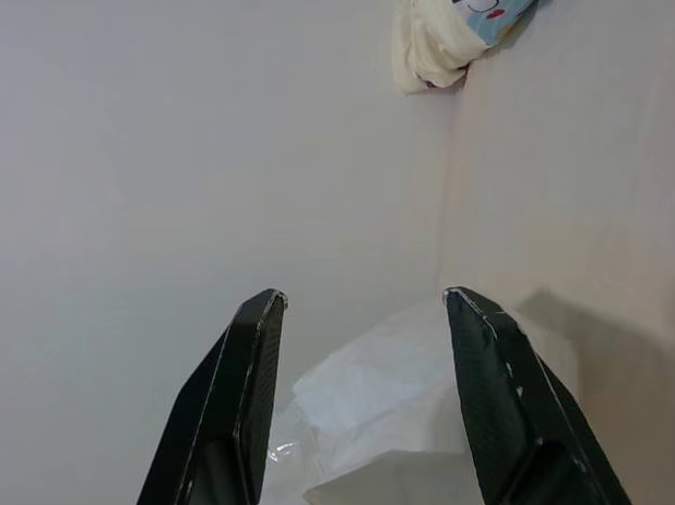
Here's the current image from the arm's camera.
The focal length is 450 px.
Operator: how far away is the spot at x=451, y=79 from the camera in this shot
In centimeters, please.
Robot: Looks like 59.2 cm.
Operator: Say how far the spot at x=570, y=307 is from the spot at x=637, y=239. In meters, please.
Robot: They're about 0.067 m apart.
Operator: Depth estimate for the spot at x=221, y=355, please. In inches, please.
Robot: The depth is 3.2 in.
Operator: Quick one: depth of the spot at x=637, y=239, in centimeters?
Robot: 19.6 cm, roughly.
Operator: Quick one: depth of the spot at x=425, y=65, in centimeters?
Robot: The camera is 60.2 cm from the spot at x=425, y=65.
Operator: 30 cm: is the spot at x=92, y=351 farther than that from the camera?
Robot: yes
